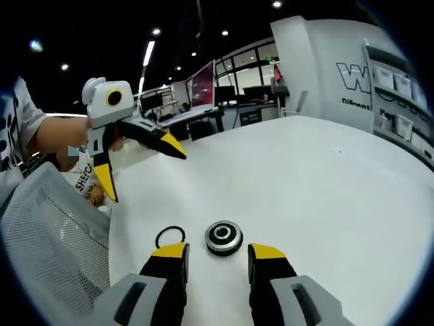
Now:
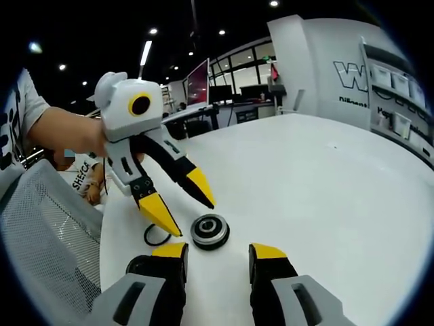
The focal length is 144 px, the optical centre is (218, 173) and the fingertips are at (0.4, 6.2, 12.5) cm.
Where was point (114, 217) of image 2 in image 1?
[123, 221]
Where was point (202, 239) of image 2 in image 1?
[216, 245]
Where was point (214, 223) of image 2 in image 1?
[229, 230]
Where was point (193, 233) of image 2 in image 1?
[207, 240]
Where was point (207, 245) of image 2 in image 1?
[221, 252]
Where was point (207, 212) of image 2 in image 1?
[219, 217]
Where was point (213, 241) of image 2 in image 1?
[227, 248]
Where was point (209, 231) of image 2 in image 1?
[223, 238]
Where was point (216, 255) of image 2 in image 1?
[229, 260]
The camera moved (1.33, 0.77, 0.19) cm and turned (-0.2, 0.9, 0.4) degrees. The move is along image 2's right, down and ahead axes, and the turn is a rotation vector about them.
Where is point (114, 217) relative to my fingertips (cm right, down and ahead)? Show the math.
Same point in image 1: (123, 221)
Lens distortion: too large to triangulate
Depth ~ 20.5 cm
Right of the camera ~ -19.2 cm
Down from the camera ~ 8.2 cm
Offset = (right, down, depth) - fingertips = (-19.2, 8.2, 20.5) - (0.4, 6.2, 12.5) = (-19.6, 2.0, 8.0) cm
Between the fingers? no
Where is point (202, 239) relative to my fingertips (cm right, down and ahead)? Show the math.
Same point in image 1: (216, 245)
Lens distortion: too large to triangulate
Depth ~ 13.6 cm
Right of the camera ~ -1.7 cm
Down from the camera ~ 6.8 cm
Offset = (right, down, depth) - fingertips = (-1.7, 6.8, 13.6) - (0.4, 6.2, 12.5) = (-2.1, 0.6, 1.1) cm
Between the fingers? maybe
